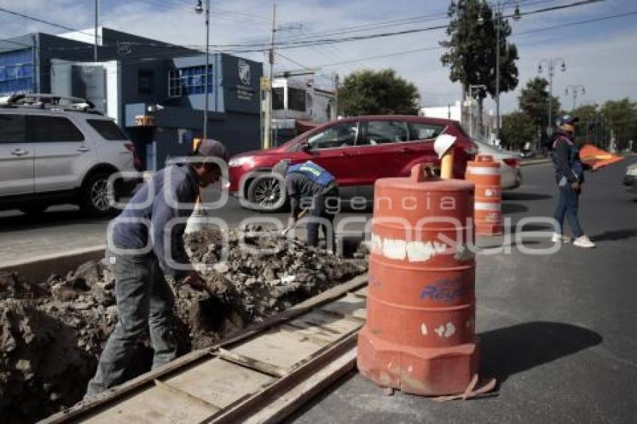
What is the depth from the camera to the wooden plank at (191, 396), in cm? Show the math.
Opposite edges: (154, 381), (219, 410)
Real size across the view ~ 41.5 cm
Apparent size = sqrt((219 - 154)**2 + (410 - 381)**2) = 71 px
Focal length ~ 610 px
Depth = focal length * real size / apparent size = 610 * 41.5 / 71 = 356.5 cm
